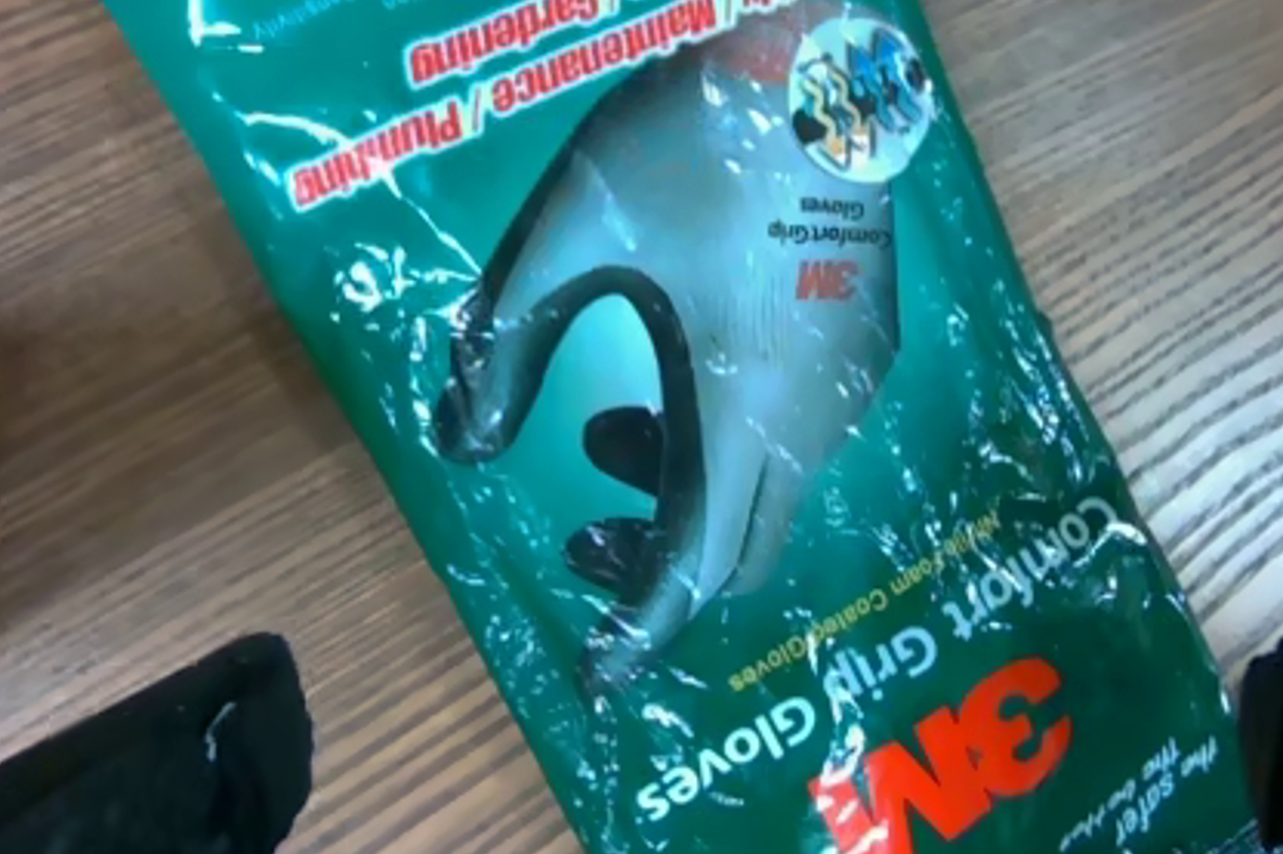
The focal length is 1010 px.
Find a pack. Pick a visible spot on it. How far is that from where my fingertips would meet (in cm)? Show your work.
Where the fingertips would meet: at (782, 689), depth ≈ 9.5 cm
Pack: at (519, 7), depth ≈ 16.5 cm
Ahead = object depth − fingertip depth = 16.5 − 9.5 = 7.0 cm
Right of the fingertips ≈ -4.4 cm
Down from the fingertips ≈ -8.8 cm
Total distance = √(ahead² + right² + down²) = √(7.0² + (-4.4)² + (-8.8)²) = 12.1 cm
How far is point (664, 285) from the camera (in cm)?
17.3
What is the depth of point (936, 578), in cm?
19.3
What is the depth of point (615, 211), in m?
0.170
